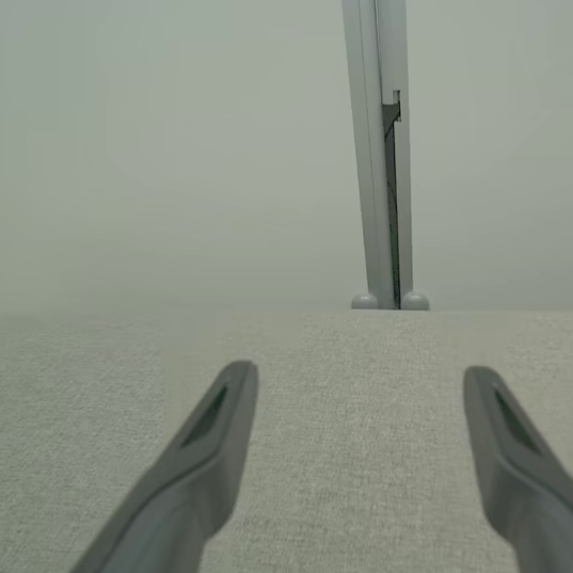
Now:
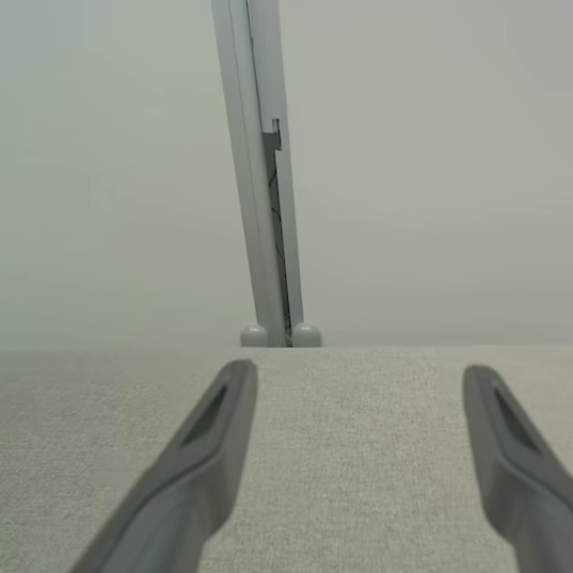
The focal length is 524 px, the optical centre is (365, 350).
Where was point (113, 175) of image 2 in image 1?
[241, 149]
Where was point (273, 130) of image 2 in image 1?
[394, 102]
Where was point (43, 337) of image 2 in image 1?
[171, 302]
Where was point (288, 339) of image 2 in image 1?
[397, 306]
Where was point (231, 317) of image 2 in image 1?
[343, 283]
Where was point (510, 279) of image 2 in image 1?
out of view
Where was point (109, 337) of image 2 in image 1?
[230, 302]
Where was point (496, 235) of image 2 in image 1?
out of view
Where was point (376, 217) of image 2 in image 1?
[490, 185]
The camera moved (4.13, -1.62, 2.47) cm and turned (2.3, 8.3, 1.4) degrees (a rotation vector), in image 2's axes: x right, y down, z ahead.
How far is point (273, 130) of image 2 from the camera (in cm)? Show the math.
Same point in image 1: (394, 102)
Lens distortion: small
Without the rotation = (394, 102) rotated by (-2.3, -8.3, -1.4) degrees = (312, 127)
Disparity in x = 312 − 273 = 39 px
Pixels from centre = 312 − 365 = -53 px
Depth = (focal length × move right − pixels from centre × move ahead) ÷ disparity = (524 × 4.13 − (-53) × 2.47) ÷ 39 = (2164.12 − (-130.91)) ÷ 39 = 2295.03 ÷ 39 = 58.8 cm
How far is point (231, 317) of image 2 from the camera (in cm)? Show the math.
Same point in image 1: (343, 283)
Lens distortion: small
Without the rotation = (343, 283) rotated by (-2.3, -8.3, -1.4) degrees = (265, 305)
Disparity in x = 265 − 231 = 34 px
Pixels from centre = 265 − 365 = -100 px
Depth = (focal length × move right − pixels from centre × move ahead) ÷ disparity = (524 × 4.13 − (-100) × 2.47) ÷ 34 = (2164.12 − (-247)) ÷ 34 = 2411.12 ÷ 34 = 70.9 cm
